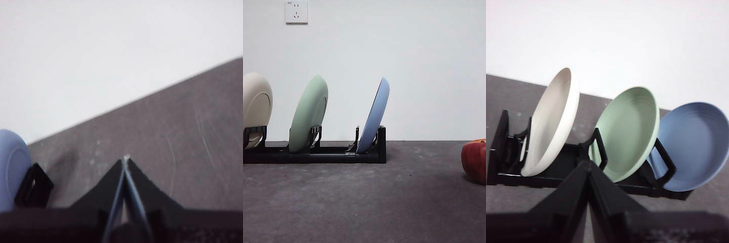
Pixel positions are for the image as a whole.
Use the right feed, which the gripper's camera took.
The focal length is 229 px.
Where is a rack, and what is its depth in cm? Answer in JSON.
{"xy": [502, 161], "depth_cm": 41.8}
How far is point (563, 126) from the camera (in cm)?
31.9
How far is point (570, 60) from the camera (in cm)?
73.1
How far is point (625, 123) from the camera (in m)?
0.483
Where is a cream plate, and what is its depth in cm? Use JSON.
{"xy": [550, 124], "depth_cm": 42.3}
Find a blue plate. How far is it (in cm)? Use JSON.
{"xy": [695, 144], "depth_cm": 49.1}
